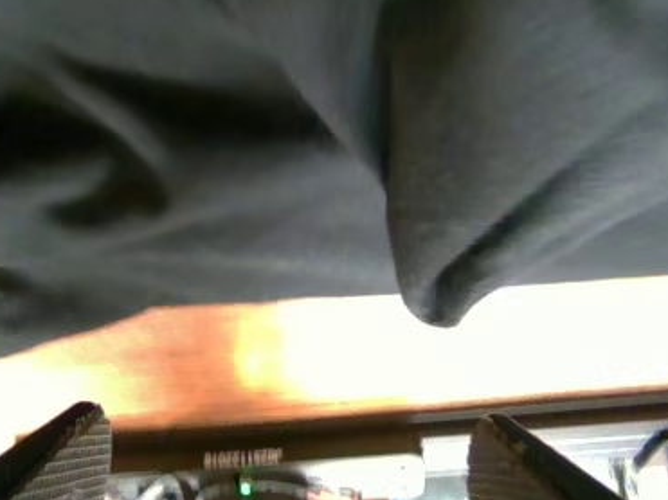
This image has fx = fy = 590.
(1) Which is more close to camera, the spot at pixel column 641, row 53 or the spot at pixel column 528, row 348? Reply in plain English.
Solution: The spot at pixel column 641, row 53, I think.
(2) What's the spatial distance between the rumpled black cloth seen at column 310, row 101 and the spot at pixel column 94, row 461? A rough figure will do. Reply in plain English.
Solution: About 109 millimetres, straight-line.
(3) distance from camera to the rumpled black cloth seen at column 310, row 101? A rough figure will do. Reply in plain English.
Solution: It's 163 millimetres away.
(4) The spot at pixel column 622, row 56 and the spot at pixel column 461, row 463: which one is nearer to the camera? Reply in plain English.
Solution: The spot at pixel column 622, row 56, I think.
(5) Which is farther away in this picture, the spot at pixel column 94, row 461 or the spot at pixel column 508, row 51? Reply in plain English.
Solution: The spot at pixel column 508, row 51 is farther.
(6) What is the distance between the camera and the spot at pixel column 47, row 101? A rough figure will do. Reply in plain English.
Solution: The spot at pixel column 47, row 101 sits about 160 millimetres away.
